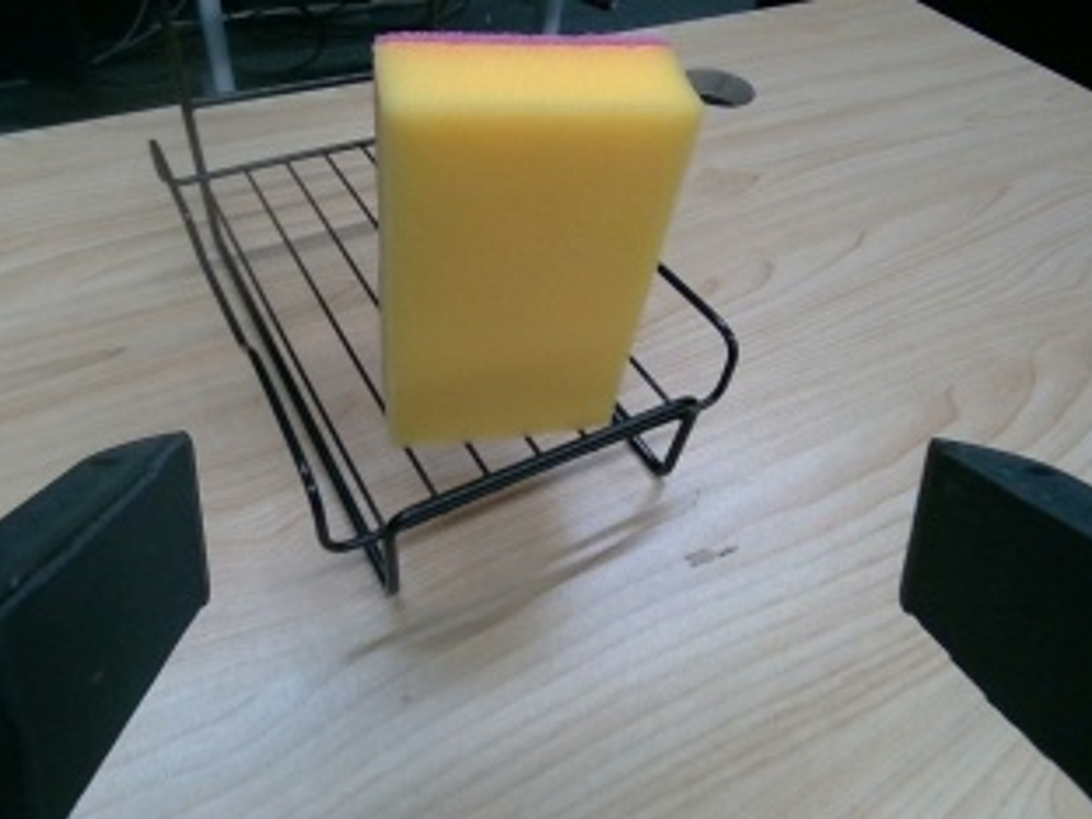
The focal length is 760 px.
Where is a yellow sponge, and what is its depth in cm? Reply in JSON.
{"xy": [533, 127], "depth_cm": 15.8}
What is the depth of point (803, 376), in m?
0.314
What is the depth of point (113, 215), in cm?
34.8
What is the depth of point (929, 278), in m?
0.363
